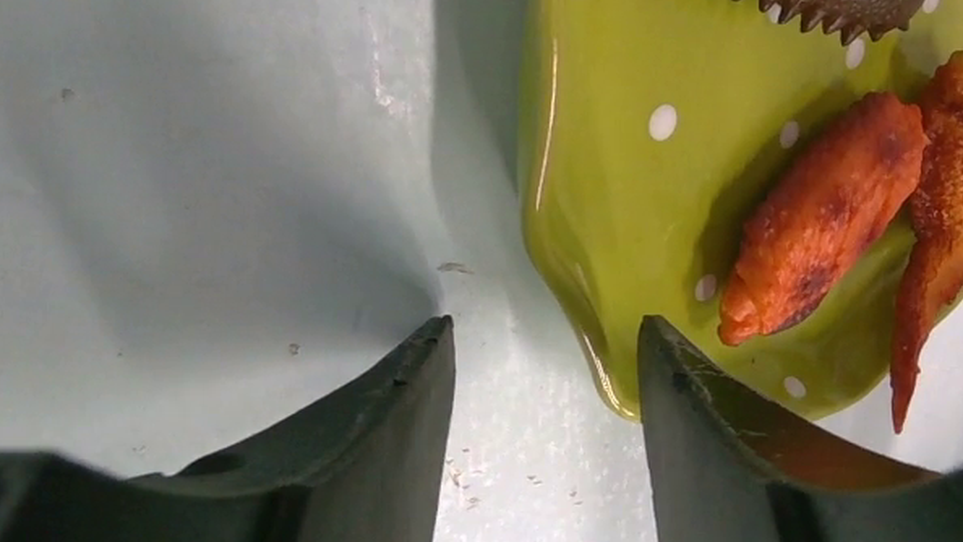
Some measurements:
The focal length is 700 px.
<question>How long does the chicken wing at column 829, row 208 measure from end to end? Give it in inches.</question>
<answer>3 inches</answer>
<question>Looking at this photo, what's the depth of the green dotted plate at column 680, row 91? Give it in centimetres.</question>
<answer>15 centimetres</answer>
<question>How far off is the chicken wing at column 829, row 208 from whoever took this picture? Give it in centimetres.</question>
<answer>17 centimetres</answer>
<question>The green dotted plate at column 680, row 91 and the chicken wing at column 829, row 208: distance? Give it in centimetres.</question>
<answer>5 centimetres</answer>
